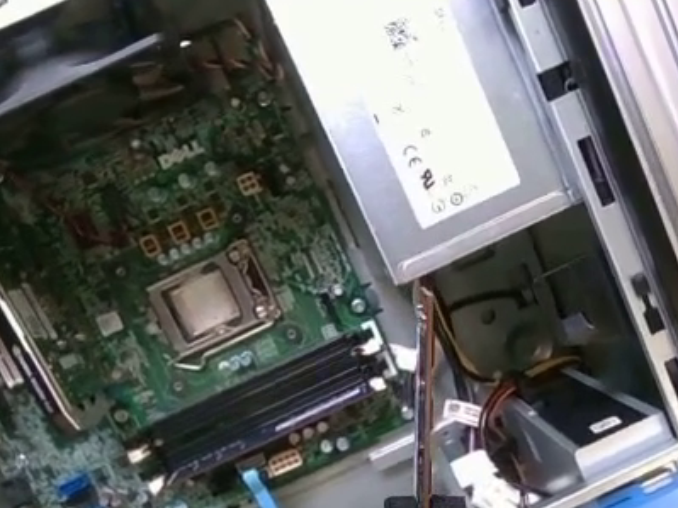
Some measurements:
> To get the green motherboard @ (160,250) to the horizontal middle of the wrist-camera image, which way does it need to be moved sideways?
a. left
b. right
b
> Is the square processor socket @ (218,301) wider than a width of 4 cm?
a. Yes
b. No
a
